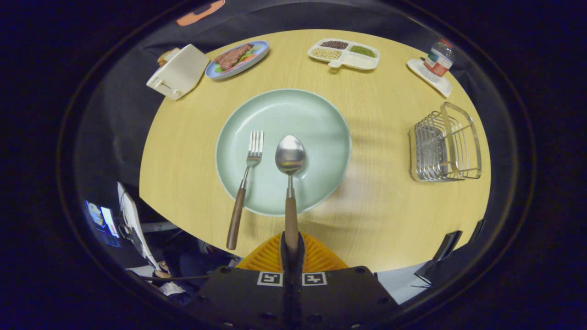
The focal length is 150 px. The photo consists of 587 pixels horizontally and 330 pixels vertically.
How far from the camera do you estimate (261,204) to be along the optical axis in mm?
205

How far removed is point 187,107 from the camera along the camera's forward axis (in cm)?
30.3

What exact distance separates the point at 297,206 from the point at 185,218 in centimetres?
27.4

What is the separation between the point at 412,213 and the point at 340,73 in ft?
1.074

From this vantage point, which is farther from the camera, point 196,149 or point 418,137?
point 196,149

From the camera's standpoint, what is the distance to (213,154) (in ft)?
0.820

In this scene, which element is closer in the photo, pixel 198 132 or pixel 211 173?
pixel 211 173

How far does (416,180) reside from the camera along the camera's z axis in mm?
176

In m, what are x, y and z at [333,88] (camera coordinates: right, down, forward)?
(0.065, -0.168, 0.229)

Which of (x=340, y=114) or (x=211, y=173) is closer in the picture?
(x=340, y=114)

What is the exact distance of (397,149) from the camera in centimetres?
19.1

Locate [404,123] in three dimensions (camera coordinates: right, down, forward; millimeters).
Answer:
(183, -86, 194)

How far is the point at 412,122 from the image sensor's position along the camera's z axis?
0.626ft

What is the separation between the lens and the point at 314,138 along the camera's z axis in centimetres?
21.2

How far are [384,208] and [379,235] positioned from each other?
0.163 feet

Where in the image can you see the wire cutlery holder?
(444,144)

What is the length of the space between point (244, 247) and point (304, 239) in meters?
0.156

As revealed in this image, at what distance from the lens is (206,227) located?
0.230 m
